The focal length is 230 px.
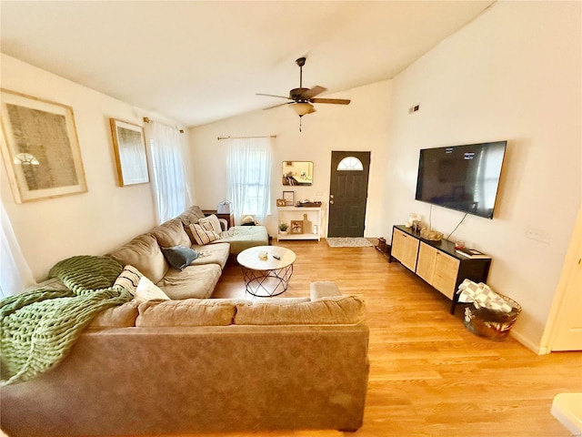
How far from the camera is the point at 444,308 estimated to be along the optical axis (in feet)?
8.88

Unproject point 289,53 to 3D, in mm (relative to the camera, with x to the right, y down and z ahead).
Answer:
(-15, -1788, 2467)

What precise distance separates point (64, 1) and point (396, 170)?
4.62 m

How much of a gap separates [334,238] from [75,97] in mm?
4601

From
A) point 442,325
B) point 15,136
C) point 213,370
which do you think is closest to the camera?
point 213,370

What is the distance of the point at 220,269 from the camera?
9.57 feet

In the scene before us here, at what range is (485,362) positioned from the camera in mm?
1947

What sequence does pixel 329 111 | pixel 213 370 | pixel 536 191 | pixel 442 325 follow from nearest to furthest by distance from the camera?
1. pixel 213 370
2. pixel 536 191
3. pixel 442 325
4. pixel 329 111

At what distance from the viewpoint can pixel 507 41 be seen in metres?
2.27

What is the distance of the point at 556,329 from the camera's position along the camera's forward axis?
1996 millimetres

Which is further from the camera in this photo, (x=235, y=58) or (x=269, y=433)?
(x=235, y=58)

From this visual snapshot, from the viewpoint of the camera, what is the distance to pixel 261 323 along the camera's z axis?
1.22 metres

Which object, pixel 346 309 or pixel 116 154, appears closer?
pixel 346 309

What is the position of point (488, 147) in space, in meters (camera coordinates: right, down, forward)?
(2.07, -0.74, 2.38)

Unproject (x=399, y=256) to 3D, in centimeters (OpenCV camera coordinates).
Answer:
(174, 60, 364)

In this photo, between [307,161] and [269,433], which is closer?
[269,433]

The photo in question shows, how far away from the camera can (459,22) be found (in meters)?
2.70

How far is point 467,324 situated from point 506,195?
1371 millimetres

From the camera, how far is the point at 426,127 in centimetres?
352

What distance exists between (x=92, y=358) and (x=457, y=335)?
2.94 meters

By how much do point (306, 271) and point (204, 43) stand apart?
9.97 feet

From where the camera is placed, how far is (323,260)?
407cm

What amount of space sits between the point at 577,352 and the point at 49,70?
16.4ft
